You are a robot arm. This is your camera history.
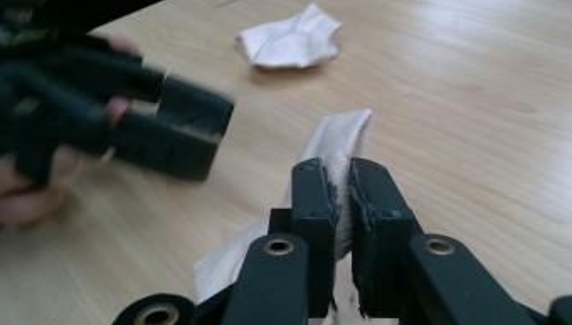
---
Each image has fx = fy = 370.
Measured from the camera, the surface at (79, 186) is 25.6 centimetres away.
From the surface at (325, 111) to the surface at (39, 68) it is 18.2 centimetres.
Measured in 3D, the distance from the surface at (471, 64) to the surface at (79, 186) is 32.4 centimetres.
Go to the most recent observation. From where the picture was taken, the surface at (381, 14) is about 39.1 centimetres away.
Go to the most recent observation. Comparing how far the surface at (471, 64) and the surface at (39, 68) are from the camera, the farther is the surface at (471, 64).
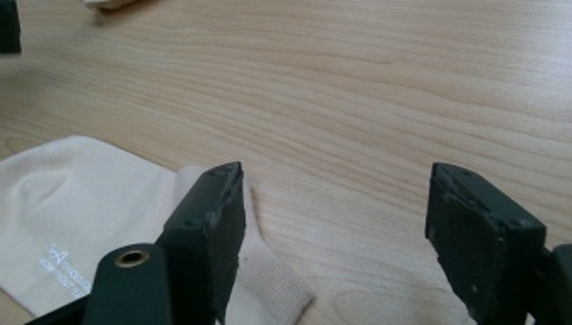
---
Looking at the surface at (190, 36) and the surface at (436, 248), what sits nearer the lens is the surface at (436, 248).
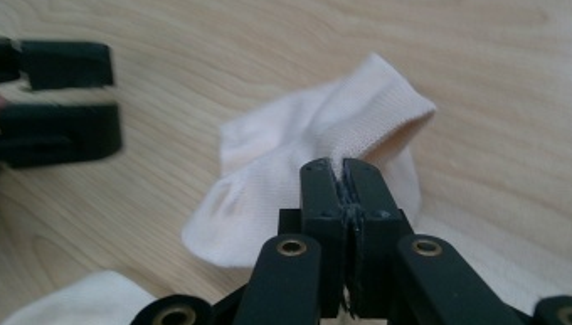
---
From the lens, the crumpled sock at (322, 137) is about 13.4 centimetres away.
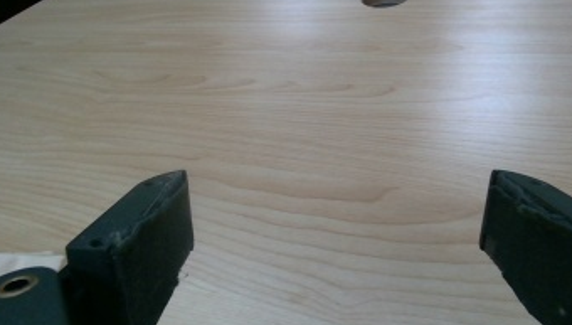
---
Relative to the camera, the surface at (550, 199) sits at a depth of 7.1 centimetres.
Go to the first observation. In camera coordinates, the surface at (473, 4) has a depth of 39.1 centimetres.
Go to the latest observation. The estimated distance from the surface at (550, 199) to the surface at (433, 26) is 29.7 centimetres.
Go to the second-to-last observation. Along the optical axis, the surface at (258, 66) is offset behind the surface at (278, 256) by 14.1 centimetres.
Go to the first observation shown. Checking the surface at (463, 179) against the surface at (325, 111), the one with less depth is the surface at (463, 179).
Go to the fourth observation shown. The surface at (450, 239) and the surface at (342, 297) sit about 6.2 centimetres from each other.
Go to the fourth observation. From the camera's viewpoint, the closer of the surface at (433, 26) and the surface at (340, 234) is the surface at (340, 234).
